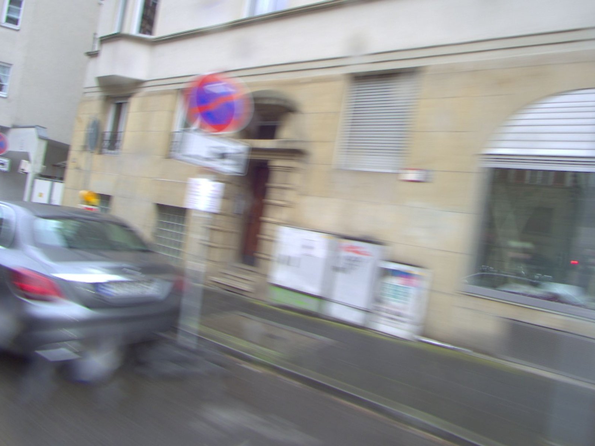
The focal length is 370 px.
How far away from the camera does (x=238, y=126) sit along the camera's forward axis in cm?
389

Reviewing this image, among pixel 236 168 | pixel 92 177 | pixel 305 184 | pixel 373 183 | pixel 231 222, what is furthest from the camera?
pixel 92 177

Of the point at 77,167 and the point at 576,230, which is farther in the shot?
the point at 77,167

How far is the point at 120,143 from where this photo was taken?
11.4m

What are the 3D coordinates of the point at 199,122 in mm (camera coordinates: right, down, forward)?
(-967, -957, 3717)

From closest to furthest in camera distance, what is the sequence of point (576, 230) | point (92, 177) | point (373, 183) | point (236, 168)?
point (236, 168) → point (576, 230) → point (373, 183) → point (92, 177)

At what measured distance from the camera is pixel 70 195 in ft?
39.8

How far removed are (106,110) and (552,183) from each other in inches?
474

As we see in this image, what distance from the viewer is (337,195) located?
266 inches

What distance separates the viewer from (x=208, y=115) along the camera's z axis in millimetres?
3768

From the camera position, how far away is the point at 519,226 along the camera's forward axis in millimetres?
5196

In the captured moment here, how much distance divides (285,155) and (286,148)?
0.54 feet

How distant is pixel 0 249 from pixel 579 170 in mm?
6696

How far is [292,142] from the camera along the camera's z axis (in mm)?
7103

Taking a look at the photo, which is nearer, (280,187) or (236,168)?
(236,168)

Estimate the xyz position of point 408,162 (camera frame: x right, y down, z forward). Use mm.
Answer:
(1848, -964, 6030)

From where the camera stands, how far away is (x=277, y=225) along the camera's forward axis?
7237 mm

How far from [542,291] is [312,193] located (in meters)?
4.06

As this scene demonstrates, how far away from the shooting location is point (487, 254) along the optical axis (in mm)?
5586

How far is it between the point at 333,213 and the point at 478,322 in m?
2.97

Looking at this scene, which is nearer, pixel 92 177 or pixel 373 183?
pixel 373 183

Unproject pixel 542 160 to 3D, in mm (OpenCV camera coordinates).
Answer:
(3417, -847, 4986)

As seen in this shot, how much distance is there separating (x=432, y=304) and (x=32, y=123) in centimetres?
1771
